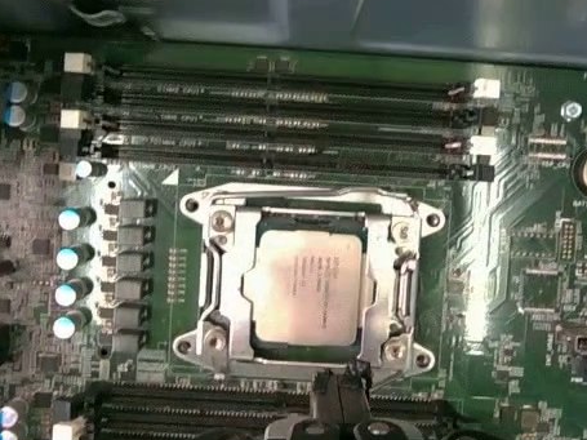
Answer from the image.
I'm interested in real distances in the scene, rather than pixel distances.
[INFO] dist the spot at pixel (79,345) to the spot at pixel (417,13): 0.18 m.
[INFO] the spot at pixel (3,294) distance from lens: 0.21 m.
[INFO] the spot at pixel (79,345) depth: 0.21 m.
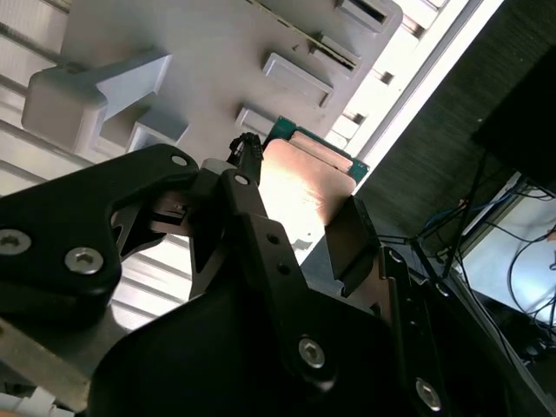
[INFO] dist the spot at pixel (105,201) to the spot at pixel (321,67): 0.23 m.
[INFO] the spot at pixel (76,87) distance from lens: 0.15 m.
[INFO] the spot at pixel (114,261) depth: 0.07 m.
